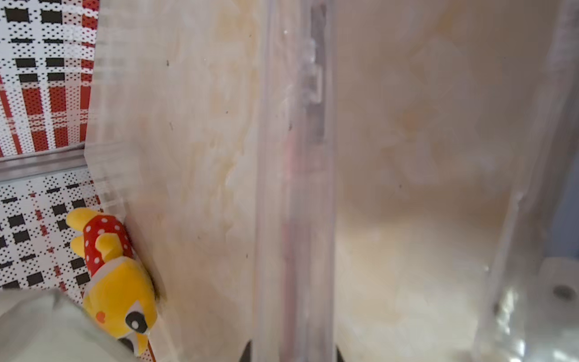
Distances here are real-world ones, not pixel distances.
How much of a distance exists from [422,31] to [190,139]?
0.579 ft

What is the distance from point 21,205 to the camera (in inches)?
22.31

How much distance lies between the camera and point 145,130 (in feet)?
0.967

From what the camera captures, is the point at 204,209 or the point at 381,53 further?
the point at 204,209

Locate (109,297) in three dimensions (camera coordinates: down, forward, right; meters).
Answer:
(0.137, 0.365, -0.226)

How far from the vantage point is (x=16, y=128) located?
50.5 cm

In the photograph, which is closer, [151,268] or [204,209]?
[204,209]

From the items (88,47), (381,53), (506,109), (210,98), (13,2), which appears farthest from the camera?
(88,47)

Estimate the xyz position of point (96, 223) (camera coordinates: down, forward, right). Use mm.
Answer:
(61, 440, -291)

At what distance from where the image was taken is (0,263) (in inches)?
20.50

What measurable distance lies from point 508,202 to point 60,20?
50.6 centimetres

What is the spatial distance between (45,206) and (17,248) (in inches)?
3.38

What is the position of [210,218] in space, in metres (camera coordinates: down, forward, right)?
(0.027, 0.231, -0.062)

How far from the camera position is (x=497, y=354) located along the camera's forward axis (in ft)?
0.326

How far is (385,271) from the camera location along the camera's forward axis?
12.5 centimetres

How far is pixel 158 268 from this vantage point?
0.358 m

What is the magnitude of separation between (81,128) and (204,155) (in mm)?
524

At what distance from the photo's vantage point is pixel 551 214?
0.274 ft

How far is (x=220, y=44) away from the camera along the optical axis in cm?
17.8

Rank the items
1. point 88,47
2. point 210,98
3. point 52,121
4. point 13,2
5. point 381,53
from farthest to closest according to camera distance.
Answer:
point 52,121, point 88,47, point 13,2, point 210,98, point 381,53

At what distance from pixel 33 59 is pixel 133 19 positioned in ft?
0.879

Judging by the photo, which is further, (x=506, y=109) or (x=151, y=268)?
(x=151, y=268)

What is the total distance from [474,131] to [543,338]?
6.1cm
